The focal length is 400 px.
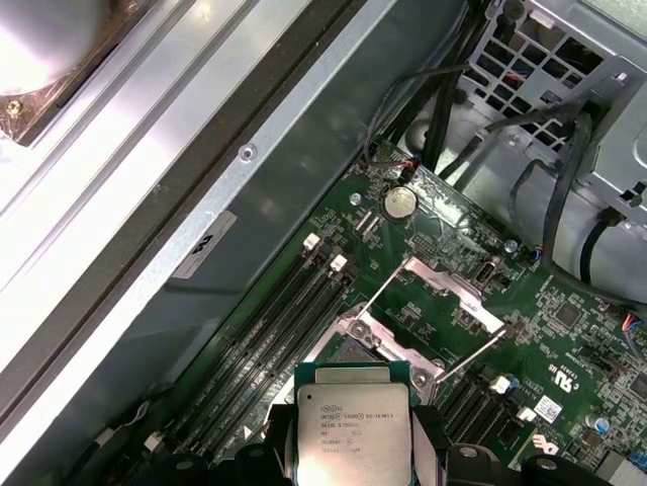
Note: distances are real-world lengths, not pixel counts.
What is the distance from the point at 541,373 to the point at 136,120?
1.039 ft

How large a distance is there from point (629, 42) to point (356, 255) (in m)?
0.168

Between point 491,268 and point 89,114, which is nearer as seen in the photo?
point 491,268

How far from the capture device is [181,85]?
28.8 cm

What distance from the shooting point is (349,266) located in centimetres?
24.5

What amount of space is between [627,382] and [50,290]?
0.373m

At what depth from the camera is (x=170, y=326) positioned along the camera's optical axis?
17.7 centimetres

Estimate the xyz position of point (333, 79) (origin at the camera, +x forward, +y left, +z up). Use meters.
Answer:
(0.111, -0.003, 0.047)

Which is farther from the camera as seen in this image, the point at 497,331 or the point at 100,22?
the point at 100,22

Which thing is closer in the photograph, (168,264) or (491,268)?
(168,264)

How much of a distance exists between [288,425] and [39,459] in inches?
4.10

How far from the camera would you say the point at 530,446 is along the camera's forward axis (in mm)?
234

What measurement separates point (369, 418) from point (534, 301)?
0.493ft

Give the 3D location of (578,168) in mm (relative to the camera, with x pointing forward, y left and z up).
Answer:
(180, -117, 36)

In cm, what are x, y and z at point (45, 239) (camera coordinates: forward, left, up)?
(27.6, 19.2, 0.7)

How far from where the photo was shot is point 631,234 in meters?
0.259

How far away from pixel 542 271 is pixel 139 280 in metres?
0.232

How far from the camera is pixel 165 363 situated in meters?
0.224

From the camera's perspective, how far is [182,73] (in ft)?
0.948

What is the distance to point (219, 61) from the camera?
0.945 feet

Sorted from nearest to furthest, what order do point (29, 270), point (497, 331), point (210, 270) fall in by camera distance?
point (210, 270) < point (497, 331) < point (29, 270)

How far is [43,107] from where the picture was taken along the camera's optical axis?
28.0cm

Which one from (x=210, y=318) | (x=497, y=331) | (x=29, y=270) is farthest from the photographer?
(x=29, y=270)
